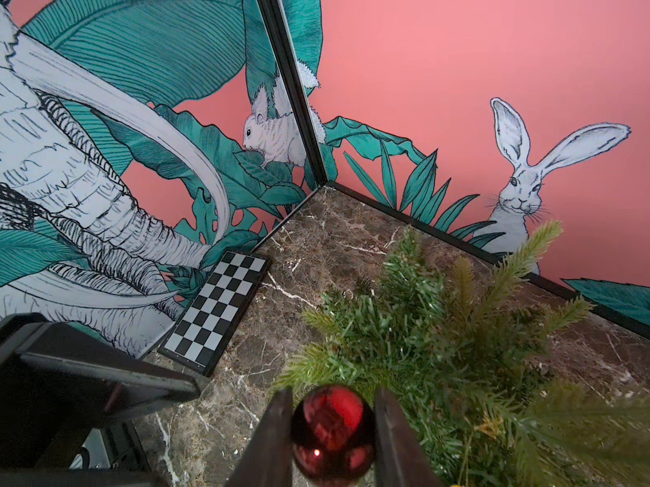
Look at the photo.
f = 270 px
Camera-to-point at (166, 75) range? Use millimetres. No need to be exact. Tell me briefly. Roughly 514 mm.
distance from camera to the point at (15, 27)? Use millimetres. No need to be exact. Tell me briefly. 376 mm from the camera.
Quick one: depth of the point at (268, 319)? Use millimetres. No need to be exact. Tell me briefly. Close to 617 mm.
